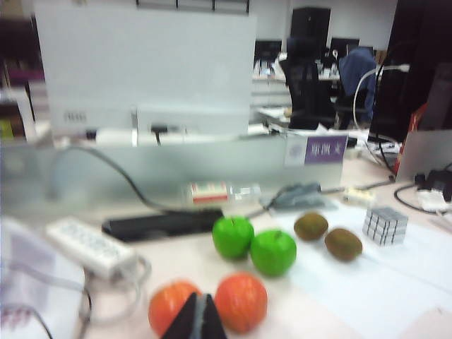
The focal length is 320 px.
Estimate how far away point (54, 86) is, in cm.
83.6
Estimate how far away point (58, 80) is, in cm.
83.2
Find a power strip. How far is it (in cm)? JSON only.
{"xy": [101, 253], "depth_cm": 53.0}
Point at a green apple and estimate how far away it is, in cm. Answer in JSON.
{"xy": [273, 247], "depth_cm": 52.9}
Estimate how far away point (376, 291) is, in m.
0.538
